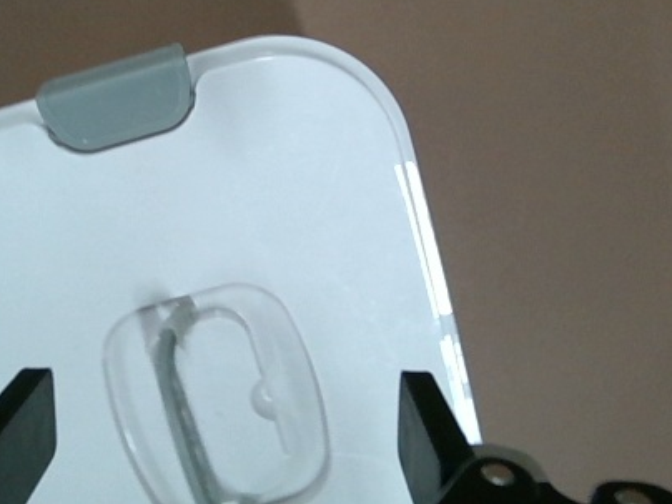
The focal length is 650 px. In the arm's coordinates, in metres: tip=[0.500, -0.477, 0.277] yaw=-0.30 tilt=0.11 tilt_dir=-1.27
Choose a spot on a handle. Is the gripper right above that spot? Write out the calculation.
Handle: pixel (220, 400)
Where the gripper would land: (224, 253)
Gap right in the image ≈ -0.004 m
Gap up in the image ≈ -0.074 m
Image right, in the arm's axes = (cos(yaw), sin(yaw)) = (cos(-0.30), sin(-0.30)) = (0.955, -0.296)
Image up, in the arm's axes = (-sin(yaw), cos(yaw)) = (0.296, 0.955)
Move = gap right · image right + gap up · image up = -0.004 · (0.955, -0.296) + (-0.074) · (0.296, 0.955) = (-0.026, -0.069) m
New position = tip + move = (0.500, -0.477) + (-0.026, -0.069) = (0.474, -0.546) m
Distance to move = √((-0.026)² + (-0.069)²) = 0.074 m
Lined up (within 0.02 m)? 0.074 ≥ 0.02, so no
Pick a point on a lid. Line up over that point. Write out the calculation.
Lid: pixel (227, 193)
Where the gripper would land: (224, 253)
Gap right in the image ≈ 0.002 m
Gap up in the image ≈ 0.028 m
Image right, in the arm's axes = (cos(yaw), sin(yaw)) = (cos(-0.30), sin(-0.30)) = (0.955, -0.296)
Image up, in the arm's axes = (-sin(yaw), cos(yaw)) = (0.296, 0.955)
Move = gap right · image right + gap up · image up = 0.002 · (0.955, -0.296) + 0.028 · (0.296, 0.955) = (0.010, 0.026) m
New position = tip + move = (0.500, -0.477) + (0.010, 0.026) = (0.510, -0.451) m
Distance to move = √(0.010² + 0.026²) = 0.028 m
Lined up already (within 0.02 m)? 0.028 ≥ 0.02, so no
